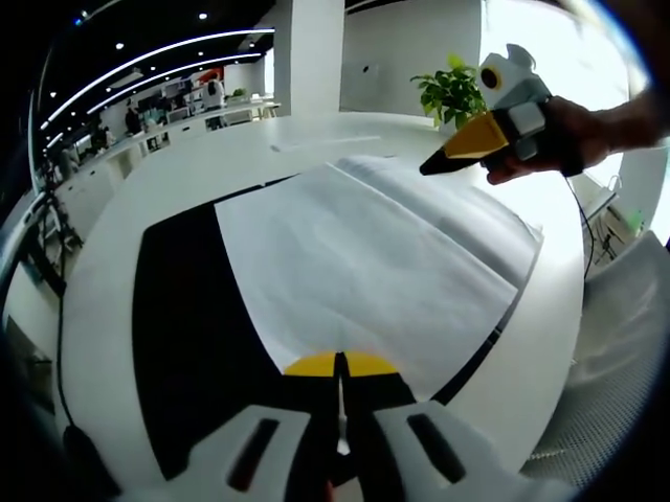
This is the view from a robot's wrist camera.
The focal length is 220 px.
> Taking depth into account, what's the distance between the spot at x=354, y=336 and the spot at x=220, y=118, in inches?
175.1 inches
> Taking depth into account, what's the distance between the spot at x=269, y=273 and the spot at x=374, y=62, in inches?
139.2 inches
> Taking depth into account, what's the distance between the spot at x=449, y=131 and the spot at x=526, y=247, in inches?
28.9 inches
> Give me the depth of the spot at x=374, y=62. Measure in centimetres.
230.4 centimetres
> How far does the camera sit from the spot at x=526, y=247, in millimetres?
194 millimetres
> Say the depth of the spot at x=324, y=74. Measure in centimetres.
220.3 centimetres
